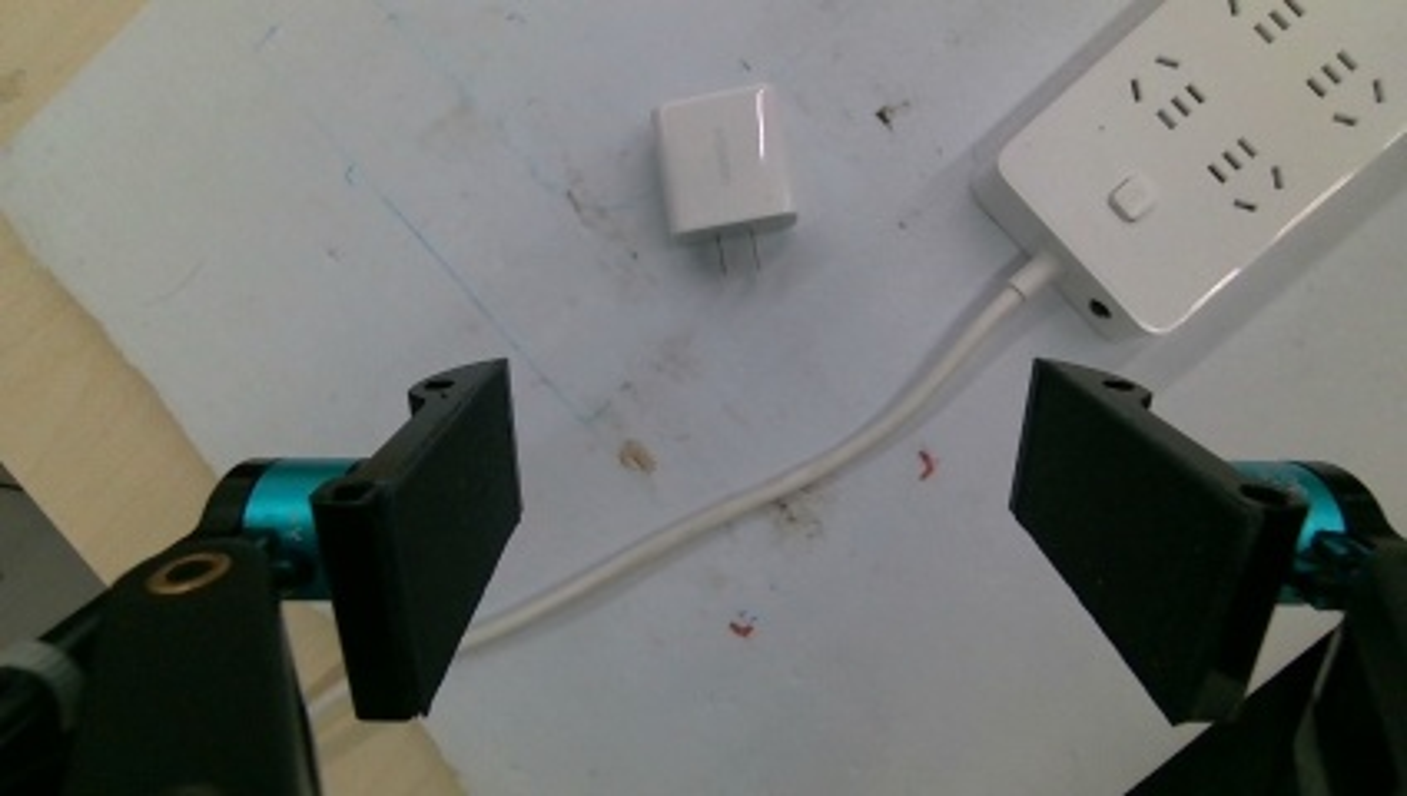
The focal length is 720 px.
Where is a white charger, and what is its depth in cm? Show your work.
Position in the image: (725, 170)
Edges: (714, 95), (734, 229)
Apparent size = sqrt((734 - 714)^2 + (229 - 95)^2) = 135 px
Real size: about 4.9 cm
Depth = focal length * real size / apparent size = 720 * 4.9 / 135 = 26.1 cm
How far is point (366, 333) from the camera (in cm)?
29.4
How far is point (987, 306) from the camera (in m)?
0.265
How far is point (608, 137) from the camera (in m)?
0.286
